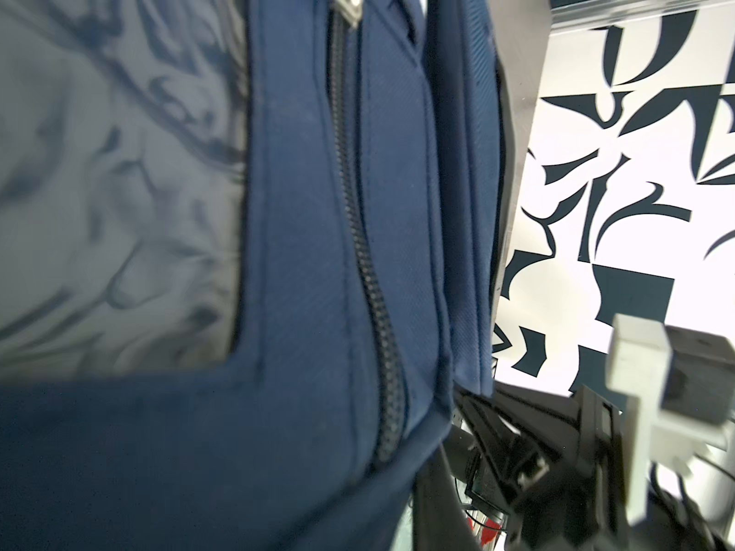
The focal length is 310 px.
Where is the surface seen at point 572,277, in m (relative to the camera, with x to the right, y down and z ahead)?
(0.450, 0.004, 0.635)

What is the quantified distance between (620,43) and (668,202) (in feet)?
1.044

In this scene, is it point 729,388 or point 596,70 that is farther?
point 596,70

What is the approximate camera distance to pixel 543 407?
17.8cm

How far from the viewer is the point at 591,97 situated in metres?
0.597

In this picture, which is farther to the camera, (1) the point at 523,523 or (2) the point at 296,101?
(1) the point at 523,523

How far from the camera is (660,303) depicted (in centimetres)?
54.4

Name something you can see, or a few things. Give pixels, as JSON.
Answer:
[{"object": "zip", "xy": [364, 238]}]

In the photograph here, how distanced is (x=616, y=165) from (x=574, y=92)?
0.176m

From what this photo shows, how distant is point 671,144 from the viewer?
1.711 feet

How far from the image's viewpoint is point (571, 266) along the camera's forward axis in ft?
2.086

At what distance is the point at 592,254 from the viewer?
0.610 metres

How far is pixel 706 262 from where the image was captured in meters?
0.499

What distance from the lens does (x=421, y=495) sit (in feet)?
0.212

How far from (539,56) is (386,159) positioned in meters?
0.713

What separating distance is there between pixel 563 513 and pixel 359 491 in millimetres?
152

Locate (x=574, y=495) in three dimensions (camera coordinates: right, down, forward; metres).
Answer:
(0.110, 0.109, 0.157)

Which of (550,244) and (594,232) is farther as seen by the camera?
(550,244)
